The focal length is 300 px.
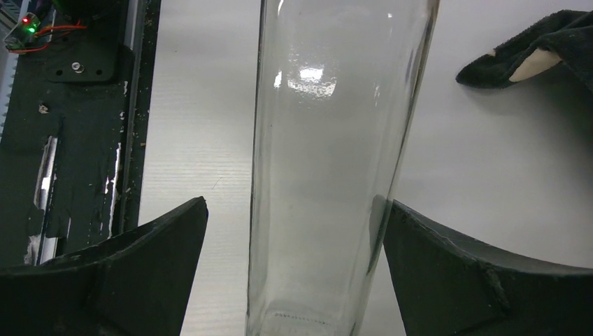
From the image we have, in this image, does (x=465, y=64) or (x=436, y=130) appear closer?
(x=436, y=130)

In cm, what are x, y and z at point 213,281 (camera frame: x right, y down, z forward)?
(-7.4, 10.3, 27.4)

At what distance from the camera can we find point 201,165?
0.302m

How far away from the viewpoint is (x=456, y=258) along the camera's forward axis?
0.077m

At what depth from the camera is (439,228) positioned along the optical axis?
10.2 cm

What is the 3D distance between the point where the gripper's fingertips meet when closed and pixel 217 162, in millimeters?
173

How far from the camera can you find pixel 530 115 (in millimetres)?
326

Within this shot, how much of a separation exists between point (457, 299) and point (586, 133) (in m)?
0.372

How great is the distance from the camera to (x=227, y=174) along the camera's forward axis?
0.300 meters

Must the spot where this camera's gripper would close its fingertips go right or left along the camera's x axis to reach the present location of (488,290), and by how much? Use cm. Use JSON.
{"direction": "right", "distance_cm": 4.3}

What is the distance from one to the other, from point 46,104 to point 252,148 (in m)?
0.215

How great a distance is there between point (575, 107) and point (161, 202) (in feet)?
1.477

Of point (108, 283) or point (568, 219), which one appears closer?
point (108, 283)

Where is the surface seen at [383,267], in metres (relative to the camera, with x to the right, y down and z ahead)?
(0.083, 0.092, 0.282)

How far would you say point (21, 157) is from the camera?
292 mm

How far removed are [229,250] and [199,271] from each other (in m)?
0.032

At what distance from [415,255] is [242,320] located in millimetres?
213

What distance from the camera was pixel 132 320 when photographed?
8.2cm

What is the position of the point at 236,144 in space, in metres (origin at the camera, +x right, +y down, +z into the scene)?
(-0.059, -0.025, 0.308)

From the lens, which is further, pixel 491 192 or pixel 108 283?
pixel 491 192

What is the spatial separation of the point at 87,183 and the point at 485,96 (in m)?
0.423

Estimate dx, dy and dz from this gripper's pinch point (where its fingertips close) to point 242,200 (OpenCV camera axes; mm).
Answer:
(-50, 14, 144)

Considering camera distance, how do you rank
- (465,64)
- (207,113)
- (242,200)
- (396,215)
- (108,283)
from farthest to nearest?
(465,64) → (207,113) → (242,200) → (396,215) → (108,283)

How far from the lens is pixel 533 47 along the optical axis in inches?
9.77

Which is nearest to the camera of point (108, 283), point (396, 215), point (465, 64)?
point (108, 283)

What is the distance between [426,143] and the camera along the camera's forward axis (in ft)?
1.031

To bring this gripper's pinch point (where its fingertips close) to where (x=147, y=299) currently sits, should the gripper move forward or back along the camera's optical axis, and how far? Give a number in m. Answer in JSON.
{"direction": "back", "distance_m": 0.060}
